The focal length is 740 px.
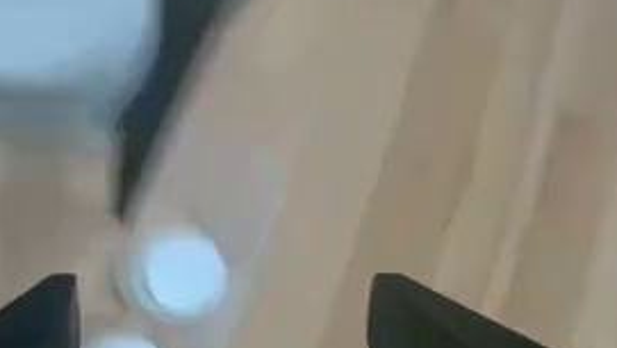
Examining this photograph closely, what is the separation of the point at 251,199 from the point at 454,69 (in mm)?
151

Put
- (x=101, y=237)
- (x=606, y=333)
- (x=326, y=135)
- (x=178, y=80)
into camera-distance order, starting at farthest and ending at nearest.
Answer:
(x=606, y=333) → (x=326, y=135) → (x=101, y=237) → (x=178, y=80)

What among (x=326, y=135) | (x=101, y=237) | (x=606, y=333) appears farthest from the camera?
(x=606, y=333)

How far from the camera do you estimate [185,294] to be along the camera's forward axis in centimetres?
31.7

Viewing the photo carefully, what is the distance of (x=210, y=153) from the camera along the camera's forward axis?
408 mm

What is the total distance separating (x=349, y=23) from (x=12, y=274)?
0.798 ft

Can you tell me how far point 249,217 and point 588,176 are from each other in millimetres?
214

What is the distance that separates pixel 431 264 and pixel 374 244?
3.6 centimetres

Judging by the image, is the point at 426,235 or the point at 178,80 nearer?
the point at 178,80

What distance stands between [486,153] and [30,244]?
0.271 m

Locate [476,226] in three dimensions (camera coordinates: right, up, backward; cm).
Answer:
(9.4, -3.0, -45.8)

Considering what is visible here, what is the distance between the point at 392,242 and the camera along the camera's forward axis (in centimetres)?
43.7

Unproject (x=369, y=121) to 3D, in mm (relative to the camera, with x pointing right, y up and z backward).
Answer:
(33, 30, -446)

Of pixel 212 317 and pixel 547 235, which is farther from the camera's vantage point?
pixel 547 235

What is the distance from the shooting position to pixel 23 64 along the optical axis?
9.4cm

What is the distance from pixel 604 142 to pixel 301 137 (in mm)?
194

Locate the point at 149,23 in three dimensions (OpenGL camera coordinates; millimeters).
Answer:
(-23, 21, -103)

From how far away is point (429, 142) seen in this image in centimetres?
45.7

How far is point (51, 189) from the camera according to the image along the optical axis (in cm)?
37.3

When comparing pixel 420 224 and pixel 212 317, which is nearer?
pixel 212 317

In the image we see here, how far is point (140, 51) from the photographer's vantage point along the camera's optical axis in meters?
0.102

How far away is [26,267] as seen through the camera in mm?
361

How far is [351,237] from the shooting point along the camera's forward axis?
0.429 metres
